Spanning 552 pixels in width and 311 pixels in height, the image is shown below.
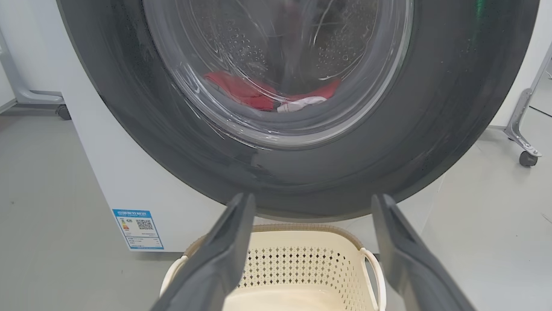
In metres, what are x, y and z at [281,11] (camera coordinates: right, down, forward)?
(0.009, -0.193, 0.408)

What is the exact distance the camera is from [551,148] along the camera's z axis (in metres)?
1.022

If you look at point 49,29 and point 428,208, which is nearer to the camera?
point 49,29

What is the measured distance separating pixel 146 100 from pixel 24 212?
597 millimetres

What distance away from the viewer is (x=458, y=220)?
0.700m

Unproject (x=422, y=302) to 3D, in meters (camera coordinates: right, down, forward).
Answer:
(0.036, 0.036, 0.066)

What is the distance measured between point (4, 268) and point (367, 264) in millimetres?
713

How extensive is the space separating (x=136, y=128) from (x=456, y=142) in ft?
1.297

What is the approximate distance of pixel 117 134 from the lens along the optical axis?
47.3 cm

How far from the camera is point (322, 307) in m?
0.520

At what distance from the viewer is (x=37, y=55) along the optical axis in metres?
1.101

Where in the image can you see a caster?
[526, 156]

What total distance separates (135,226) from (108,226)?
0.634 ft

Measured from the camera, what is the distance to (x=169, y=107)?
1.380 feet

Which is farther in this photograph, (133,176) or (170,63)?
(133,176)

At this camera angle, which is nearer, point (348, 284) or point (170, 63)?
point (170, 63)

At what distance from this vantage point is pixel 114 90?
16.03 inches

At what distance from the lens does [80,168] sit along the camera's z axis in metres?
0.929
